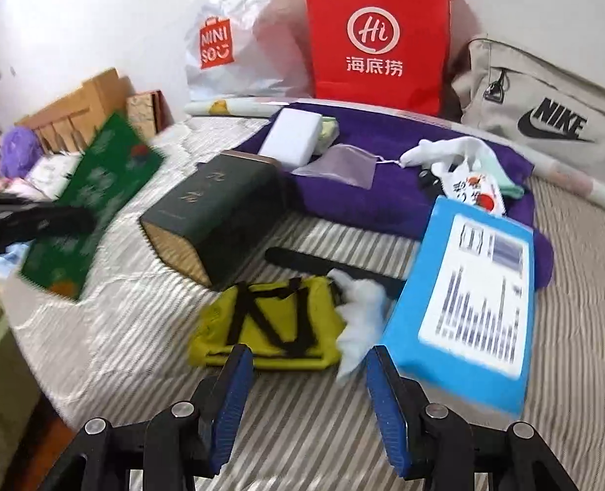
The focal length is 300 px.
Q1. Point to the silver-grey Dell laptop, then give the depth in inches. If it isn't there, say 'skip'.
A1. skip

